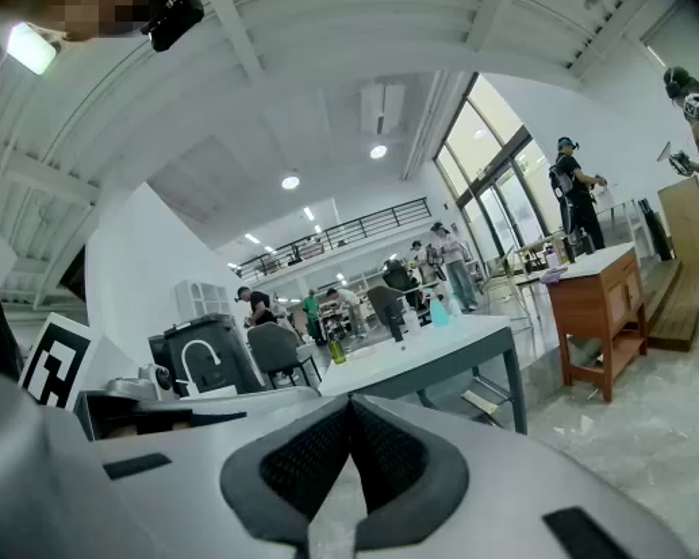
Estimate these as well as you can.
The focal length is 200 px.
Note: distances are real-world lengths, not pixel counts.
The distance of the spot at pixel 367,149 from the spot at pixel 403,126 is about 1.26m.
The camera sees the spot at pixel 526,215 at a depth of 3.36m.
The 3D distance between the spot at pixel 258,184 and the spot at pixel 461,173 comes to 5.86m.
Measured from the camera, the spot at pixel 406,203 sits behind the spot at pixel 367,149 by 1.00m.
The spot at pixel 391,137 lies at roughly 5.34m from the camera.
The estimated depth of the spot at pixel 461,173 from the camera is 4.80m.
